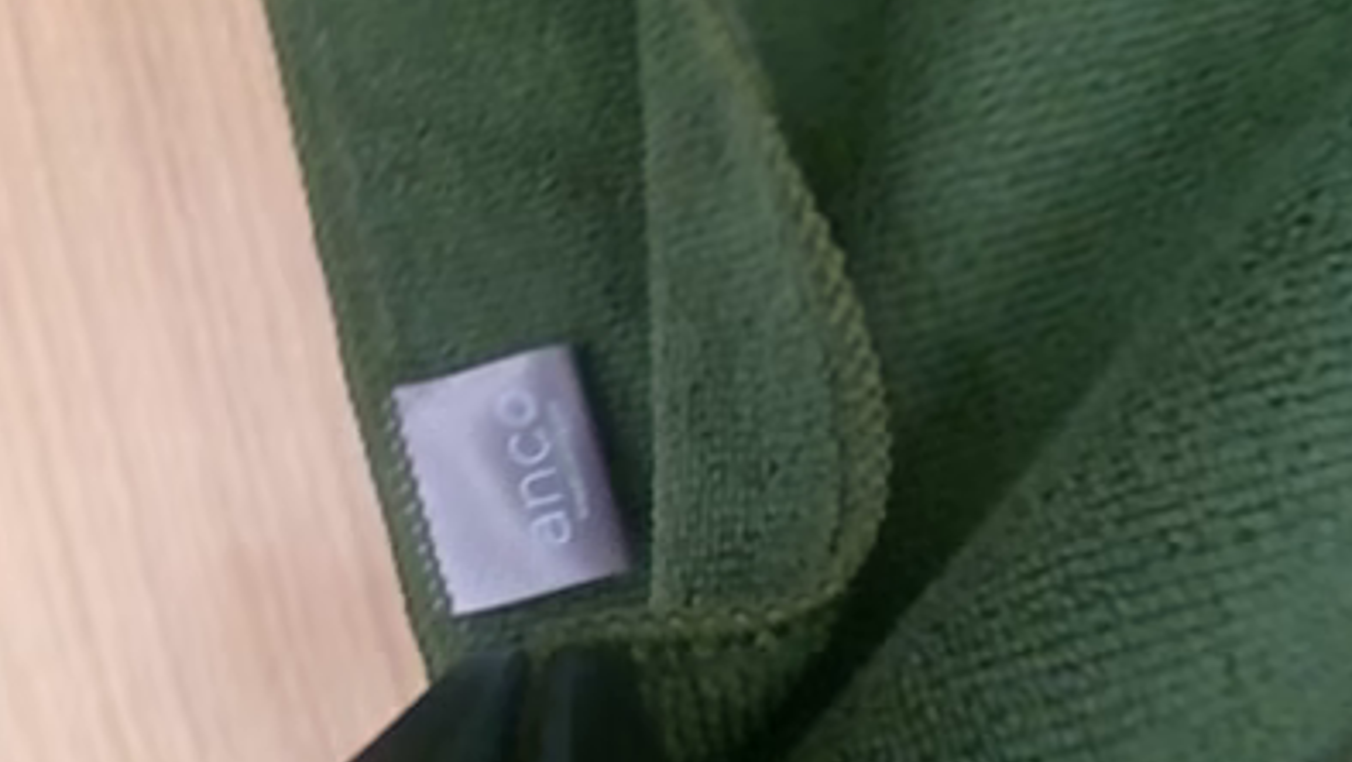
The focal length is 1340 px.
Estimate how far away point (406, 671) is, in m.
0.187
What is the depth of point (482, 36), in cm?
18.8
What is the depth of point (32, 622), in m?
0.185
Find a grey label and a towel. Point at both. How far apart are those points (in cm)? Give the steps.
Grey label: at (513, 478), depth ~ 18.0 cm
Towel: at (1113, 73), depth ~ 19.1 cm
Difference in the image plane ~ 10.2 cm
Depth difference = 19.1 - 18.0 = 1.1 cm
Total distance = sqrt(difference in the image plane**2 + depth difference**2) = sqrt(10.2**2 + 1.1**2) = 10.3 cm
